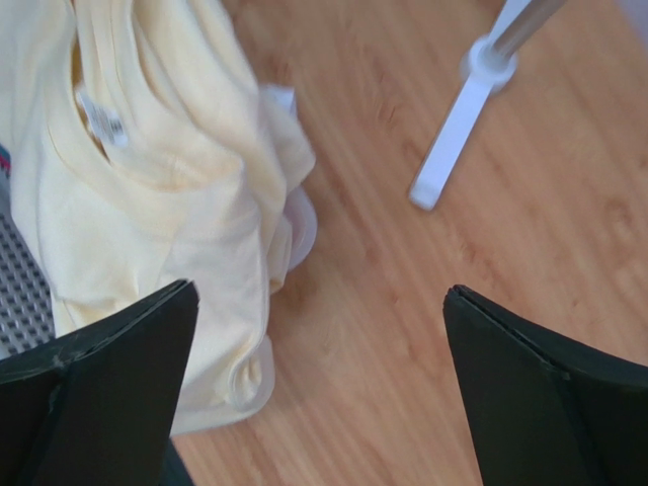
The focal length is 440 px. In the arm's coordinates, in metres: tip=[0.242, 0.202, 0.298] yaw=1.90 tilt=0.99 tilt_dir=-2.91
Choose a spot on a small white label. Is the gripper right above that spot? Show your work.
Small white label: at (104, 122)
Where the gripper would land: (281, 289)
Offset right in the picture: about -0.110 m
Offset up in the picture: about 0.093 m
Picture right, in the arm's axes = (cos(yaw), sin(yaw)) = (cos(1.90), sin(1.90)) = (-0.323, 0.946)
Picture up, in the arm's axes = (-sin(yaw), cos(yaw)) = (-0.946, -0.323)
Move = offset right * picture right + offset up * picture up = -0.110 * (-0.323, 0.946) + 0.093 * (-0.946, -0.323) = (-0.052, -0.134) m
Target = tip + move = (0.242, 0.202) + (-0.052, -0.134) = (0.190, 0.068) m
Length of the move = sqrt((-0.052)^2 + (-0.134)^2) = 0.144 m
Lined up (within 0.02 m)? 0.144 >= 0.02, so no
